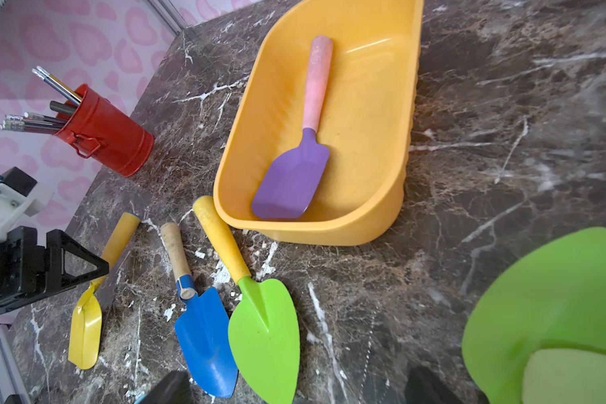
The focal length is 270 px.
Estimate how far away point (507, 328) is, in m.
0.15
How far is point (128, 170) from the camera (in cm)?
48.5
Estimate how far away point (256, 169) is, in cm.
27.8
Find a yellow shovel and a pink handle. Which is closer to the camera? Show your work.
Yellow shovel: pixel (86, 315), depth ≈ 35.7 cm
Pink handle: pixel (321, 51), depth ≈ 28.8 cm
Comparison: 28.8 < 35.7
Closer: pink handle
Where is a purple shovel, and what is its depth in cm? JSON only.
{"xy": [291, 181], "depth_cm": 27.1}
